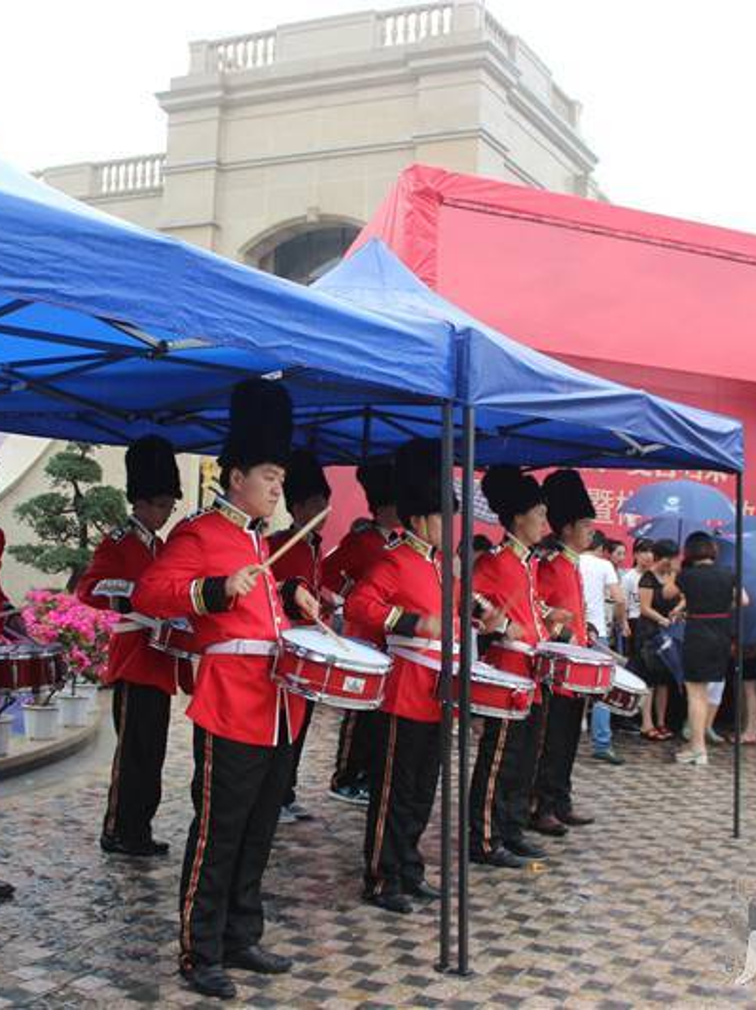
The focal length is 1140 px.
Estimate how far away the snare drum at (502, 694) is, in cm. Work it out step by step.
Edge pixels: (469, 689), (535, 689)
Physical size ≈ 29.3 cm
Apparent size = 535 - 469 = 66 px
Depth = focal length * physical size / apparent size = 1140 * 29.3 / 66 = 506.1 cm
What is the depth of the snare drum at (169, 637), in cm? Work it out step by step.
Edge pixels: (149, 640), (195, 640)
Physical size ≈ 21.5 cm
Apparent size = 195 - 149 = 46 px
Depth = focal length * physical size / apparent size = 1140 * 21.5 / 46 = 532.8 cm
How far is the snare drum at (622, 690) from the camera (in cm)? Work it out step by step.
Edge pixels: (631, 671), (612, 713)
Physical size ≈ 25.0 cm
Apparent size = sqrt((631 - 612)^2 + (713 - 671)^2) = 46 px
Depth = focal length * physical size / apparent size = 1140 * 25.0 / 46 = 619.6 cm
